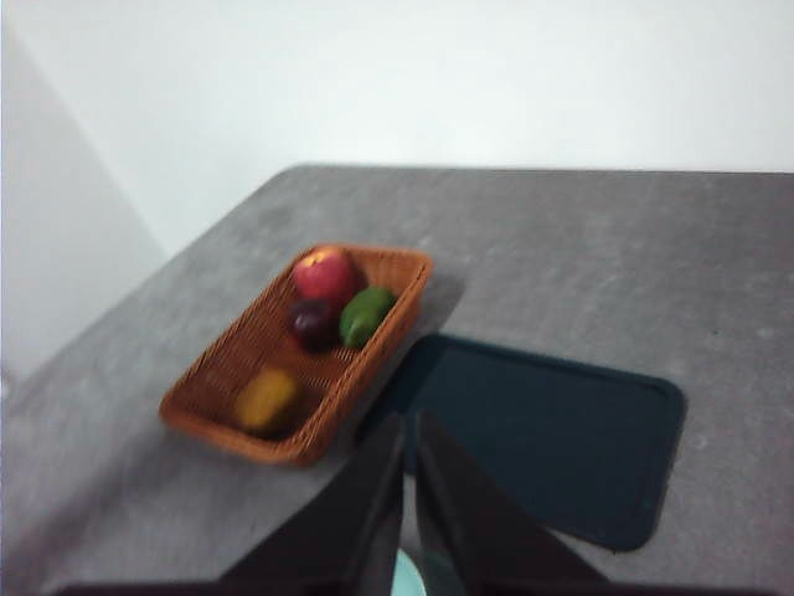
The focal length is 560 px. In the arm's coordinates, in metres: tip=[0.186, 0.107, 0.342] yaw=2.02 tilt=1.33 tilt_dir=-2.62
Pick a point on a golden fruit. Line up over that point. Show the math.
Golden fruit: pixel (267, 400)
Spot straight below the gripper: below the image
Error right in the image ~ -0.210 m
Error up in the image ~ 0.287 m
Image right, in the arm's axes = (cos(yaw), sin(yaw)) = (cos(2.02), sin(2.02)) = (-0.434, 0.901)
Image up, in the arm's axes = (-sin(yaw), cos(yaw)) = (-0.901, -0.434)
Move = error right * image right + error up * image up = -0.210 * (-0.434, 0.901) + 0.287 * (-0.901, -0.434) = (-0.167, -0.314) m
Goal = tip + move = (0.186, 0.107) + (-0.167, -0.314) = (0.019, -0.207) m
Length of the move = sqrt((-0.167)**2 + (-0.314)**2) = 0.356 m
Lined up already (within 0.02 m)? 0.356 >= 0.02, so no
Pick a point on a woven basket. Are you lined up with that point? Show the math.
Woven basket: pixel (381, 338)
Spot straight below the gripper: below the image
Error right in the image ~ -0.100 m
Error up in the image ~ 0.339 m
Image right, in the arm's axes = (cos(yaw), sin(yaw)) = (cos(2.02), sin(2.02)) = (-0.434, 0.901)
Image up, in the arm's axes = (-sin(yaw), cos(yaw)) = (-0.901, -0.434)
Move = error right * image right + error up * image up = -0.100 * (-0.434, 0.901) + 0.339 * (-0.901, -0.434) = (-0.262, -0.237) m
Goal = tip + move = (0.186, 0.107) + (-0.262, -0.237) = (-0.076, -0.130) m
Length of the move = sqrt((-0.262)**2 + (-0.237)**2) = 0.353 m
Lined up (within 0.02 m)? 0.353 >= 0.02, so no
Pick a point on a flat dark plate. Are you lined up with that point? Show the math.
Flat dark plate: pixel (546, 441)
Spot straight below the gripper: below the image
Error right in the image ~ 0.031 m
Error up in the image ~ 0.235 m
Image right, in the arm's axes = (cos(yaw), sin(yaw)) = (cos(2.02), sin(2.02)) = (-0.434, 0.901)
Image up, in the arm's axes = (-sin(yaw), cos(yaw)) = (-0.901, -0.434)
Move = error right * image right + error up * image up = 0.031 * (-0.434, 0.901) + 0.235 * (-0.901, -0.434) = (-0.225, -0.074) m
Goal = tip + move = (0.186, 0.107) + (-0.225, -0.074) = (-0.039, 0.033) m
Length of the move = sqrt((-0.225)**2 + (-0.074)**2) = 0.237 m
Lined up (within 0.02 m)? 0.237 >= 0.02, so no
